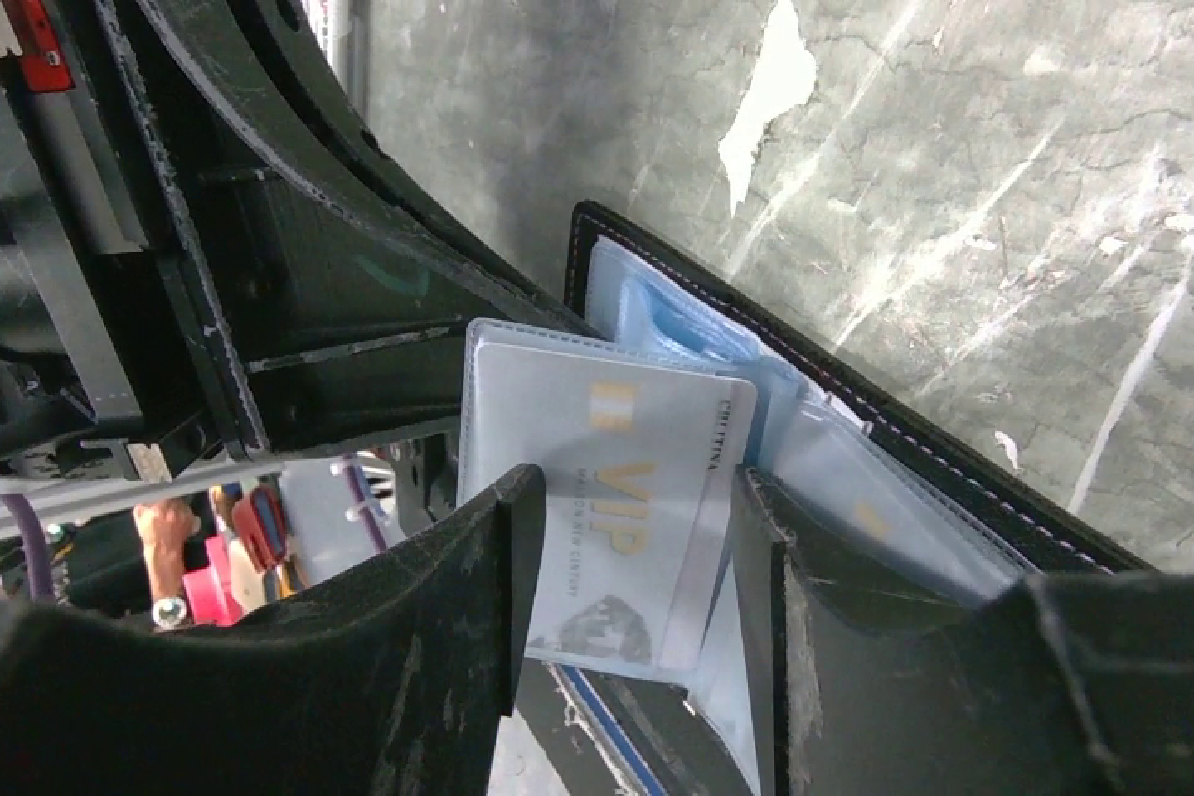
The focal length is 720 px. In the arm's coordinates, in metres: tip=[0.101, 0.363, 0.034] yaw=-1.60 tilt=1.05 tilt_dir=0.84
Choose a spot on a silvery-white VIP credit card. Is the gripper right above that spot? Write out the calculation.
Silvery-white VIP credit card: pixel (612, 446)
Spot straight below the gripper: (652, 480)
Error right in the picture ≈ -0.005 m
Error up in the picture ≈ 0.007 m
Picture right, in the arm's axes = (cos(yaw), sin(yaw)) = (cos(-1.60), sin(-1.60)) = (-0.029, -1.000)
Picture up, in the arm's axes = (-sin(yaw), cos(yaw)) = (1.000, -0.029)
Move = error right × picture right + error up × picture up = -0.005 × (-0.029, -1.000) + 0.007 × (1.000, -0.029) = (0.007, 0.005) m
Target = tip + move = (0.101, 0.363) + (0.007, 0.005) = (0.108, 0.368) m
Length of the move = √(0.007² + 0.005²) = 0.009 m
Lined up (within 0.02 m)? 0.009 < 0.02, so yes
